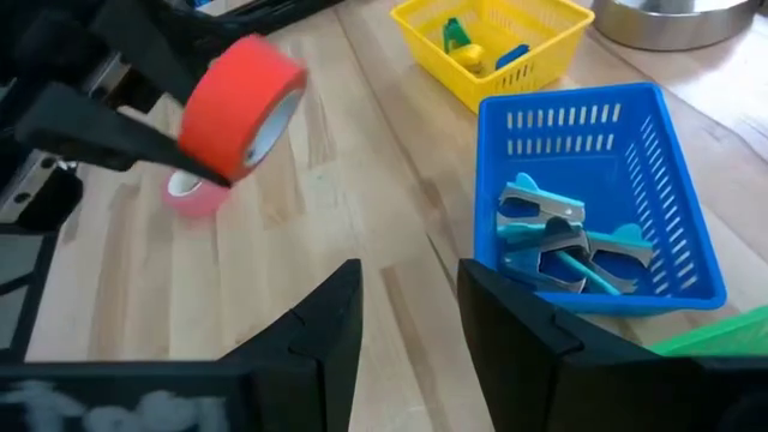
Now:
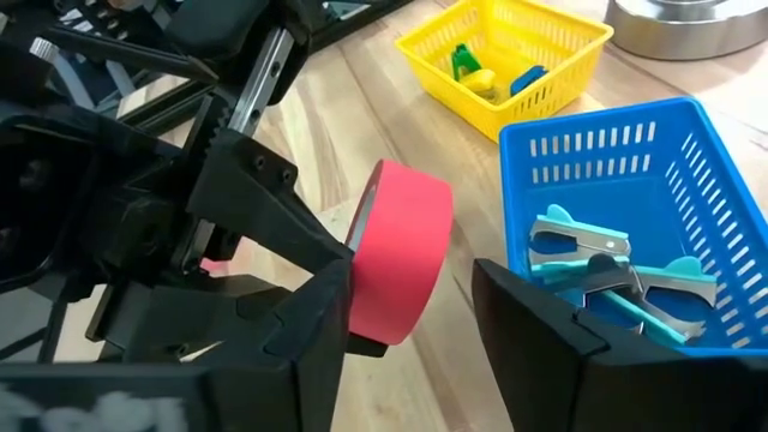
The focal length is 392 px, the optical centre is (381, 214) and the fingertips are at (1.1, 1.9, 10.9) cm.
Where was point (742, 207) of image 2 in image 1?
[680, 183]
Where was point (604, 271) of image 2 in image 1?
[558, 233]
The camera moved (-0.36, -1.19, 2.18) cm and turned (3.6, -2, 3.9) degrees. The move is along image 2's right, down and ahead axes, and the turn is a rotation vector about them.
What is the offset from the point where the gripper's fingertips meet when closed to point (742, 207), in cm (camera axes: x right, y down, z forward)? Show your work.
In image 1: (680, 183)
Lens distortion: small
With the camera's turn undone = (680, 183) rotated by (-3.6, 2, -3.9) degrees = (699, 186)
Parallax in x = 699 - 742 = -43 px
Pixels from centre = 699 - 381 = 318 px
Depth = (focal length * move right - pixels from centre * move ahead) / parallax = (392 * (-0.36) - 318 * 2.18) / (-43) = (-141.12 - 693.24) / (-43) = -834.36 / (-43) = 19.4 cm
Right of the camera: about 18.1 cm
Down from the camera: about -0.4 cm
From the fingertips = (right, down, depth) - fingertips = (18.1, -0.4, 19.4) - (1.1, 1.9, 10.9) = (17.0, -2.3, 8.5) cm
Is that point where the fingertips would close? no
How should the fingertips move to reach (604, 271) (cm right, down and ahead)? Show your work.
In image 1: (558, 233)
Lens distortion: small
With the camera's turn undone = (558, 233) rotated by (-3.6, 2, -3.9) degrees = (577, 245)
Parallax in x = 577 - 604 = -27 px
Pixels from centre = 577 - 381 = 196 px
Depth = (focal length * move right - pixels from centre * move ahead) / parallax = (392 * (-0.36) - 196 * 2.18) / (-27) = (-141.12 - 427.28) / (-27) = -568.4 / (-27) = 21.1 cm
Right of the camera = (x - centre x) * depth / focal length = (604 - 381) * 21.1 / 392 = 12.0 cm
Down from the camera = (y - centre y) * depth / focal length = (271 - 214) * 21.1 / 392 = 3.1 cm
From the fingertips = (right, down, depth) - fingertips = (12.0, 3.1, 21.1) - (1.1, 1.9, 10.9) = (10.9, 1.2, 10.2) cm
Is that point where the fingertips would close? no
